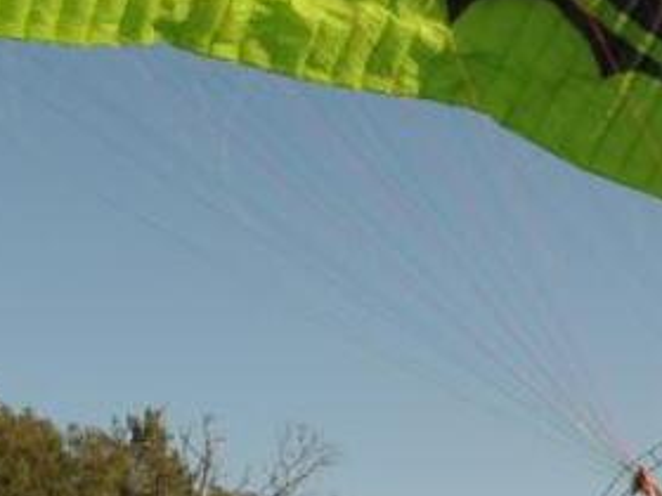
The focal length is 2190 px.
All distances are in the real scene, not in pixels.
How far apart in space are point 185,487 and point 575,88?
34039 millimetres

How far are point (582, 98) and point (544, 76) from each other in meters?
0.28

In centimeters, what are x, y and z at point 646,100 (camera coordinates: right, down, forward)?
(203, -95, 1407)

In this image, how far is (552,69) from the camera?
46.0 feet

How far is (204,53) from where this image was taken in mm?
13482

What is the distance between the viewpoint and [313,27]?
45.0 feet

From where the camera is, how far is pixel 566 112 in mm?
14142

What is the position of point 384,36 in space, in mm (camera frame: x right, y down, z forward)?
(337, -1340, 13879)

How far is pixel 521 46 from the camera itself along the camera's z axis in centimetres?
1394

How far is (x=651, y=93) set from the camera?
1406 centimetres

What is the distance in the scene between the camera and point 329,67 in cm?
1386

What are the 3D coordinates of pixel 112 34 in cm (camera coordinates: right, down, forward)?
(-132, -129, 1328)

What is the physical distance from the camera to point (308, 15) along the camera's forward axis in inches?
539

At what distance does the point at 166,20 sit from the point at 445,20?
180 cm

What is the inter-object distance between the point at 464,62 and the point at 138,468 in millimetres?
46095

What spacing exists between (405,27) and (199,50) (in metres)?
1.35

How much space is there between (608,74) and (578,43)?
290mm

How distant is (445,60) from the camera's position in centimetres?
1400
